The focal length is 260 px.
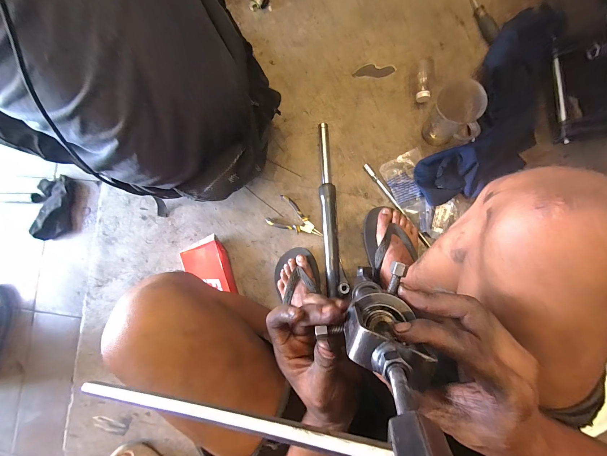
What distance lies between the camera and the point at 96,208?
0.761m

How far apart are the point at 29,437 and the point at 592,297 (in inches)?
50.51

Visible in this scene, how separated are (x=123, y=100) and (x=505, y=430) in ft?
1.650

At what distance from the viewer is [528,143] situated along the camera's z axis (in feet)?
2.065

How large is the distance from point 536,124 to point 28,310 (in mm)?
1440

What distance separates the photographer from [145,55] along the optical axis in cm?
33.6

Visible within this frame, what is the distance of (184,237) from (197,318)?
0.526m

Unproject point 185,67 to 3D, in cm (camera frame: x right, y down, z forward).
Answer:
(-17.0, -23.1, 38.1)

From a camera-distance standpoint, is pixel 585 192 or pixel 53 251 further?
pixel 53 251

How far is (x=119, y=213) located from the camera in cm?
75.2

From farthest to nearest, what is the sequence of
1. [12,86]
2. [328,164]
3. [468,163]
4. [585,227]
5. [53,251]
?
[53,251] > [328,164] > [468,163] > [12,86] > [585,227]

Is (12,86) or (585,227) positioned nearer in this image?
(585,227)

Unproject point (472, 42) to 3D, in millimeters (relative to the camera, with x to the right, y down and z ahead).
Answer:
(431, -471, 673)

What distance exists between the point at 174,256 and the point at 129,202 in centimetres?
20.9

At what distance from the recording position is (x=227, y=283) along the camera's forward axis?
65.1 cm

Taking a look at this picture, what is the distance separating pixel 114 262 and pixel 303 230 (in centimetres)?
54.7

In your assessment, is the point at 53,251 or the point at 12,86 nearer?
the point at 12,86

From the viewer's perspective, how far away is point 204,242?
678 mm

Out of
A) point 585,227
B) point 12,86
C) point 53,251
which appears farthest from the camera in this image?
point 53,251

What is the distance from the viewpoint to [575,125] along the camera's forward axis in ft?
1.978

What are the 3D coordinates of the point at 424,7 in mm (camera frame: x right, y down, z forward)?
(323, -586, 704)

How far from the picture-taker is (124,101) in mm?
349

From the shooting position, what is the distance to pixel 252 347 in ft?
0.983
